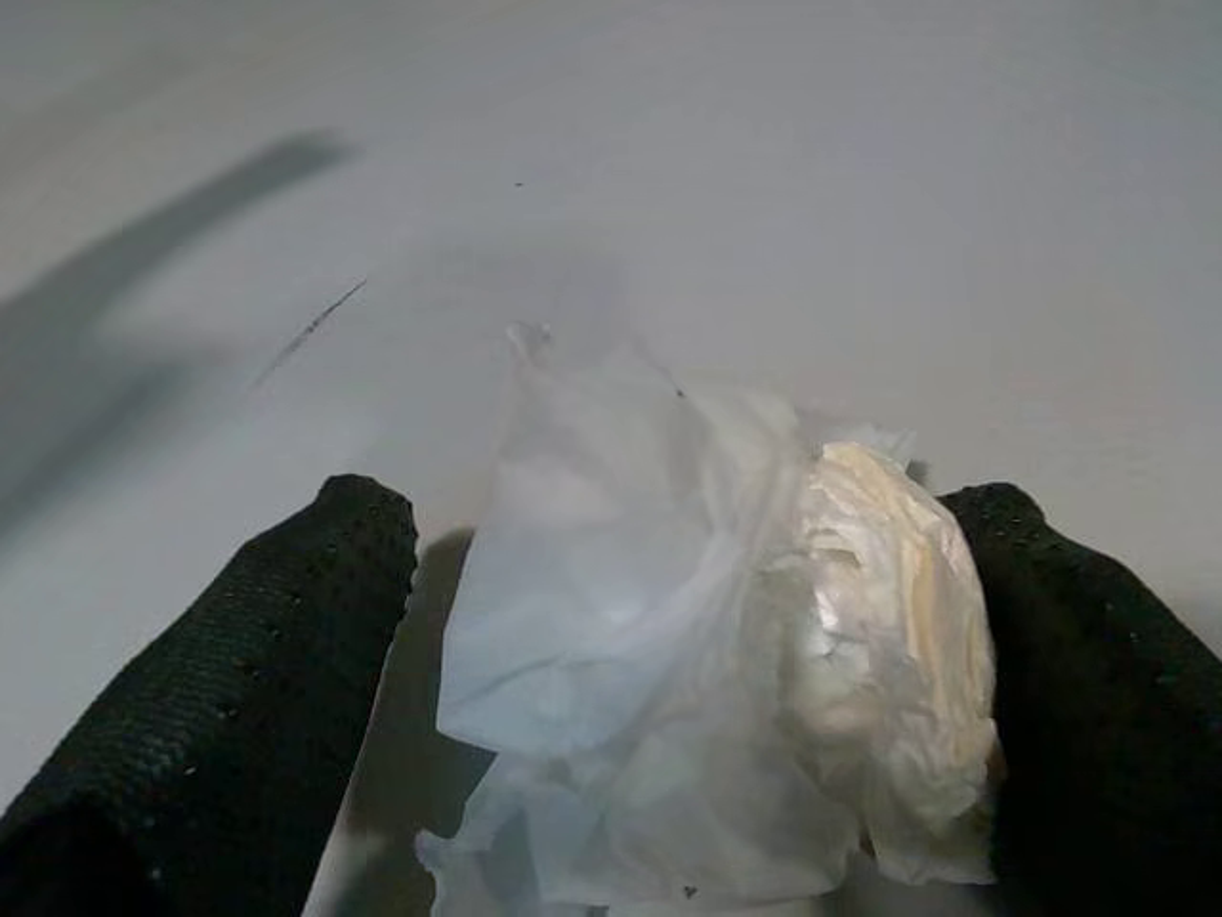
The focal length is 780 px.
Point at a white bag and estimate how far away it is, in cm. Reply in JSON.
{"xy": [621, 660], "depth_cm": 7.4}
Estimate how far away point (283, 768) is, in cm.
6.5
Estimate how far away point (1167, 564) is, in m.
0.096
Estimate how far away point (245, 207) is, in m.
0.186
